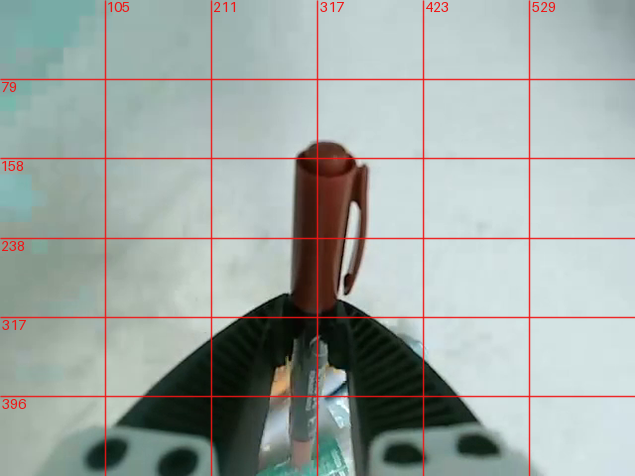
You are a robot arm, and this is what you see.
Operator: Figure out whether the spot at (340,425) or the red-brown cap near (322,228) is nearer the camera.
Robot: the red-brown cap near (322,228)
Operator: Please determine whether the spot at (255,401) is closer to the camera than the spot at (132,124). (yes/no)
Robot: yes
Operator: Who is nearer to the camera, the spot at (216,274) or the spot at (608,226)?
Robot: the spot at (216,274)
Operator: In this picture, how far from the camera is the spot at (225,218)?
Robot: approximately 225 mm
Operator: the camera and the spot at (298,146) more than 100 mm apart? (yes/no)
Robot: yes
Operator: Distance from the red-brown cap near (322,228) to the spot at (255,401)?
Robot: approximately 42 mm
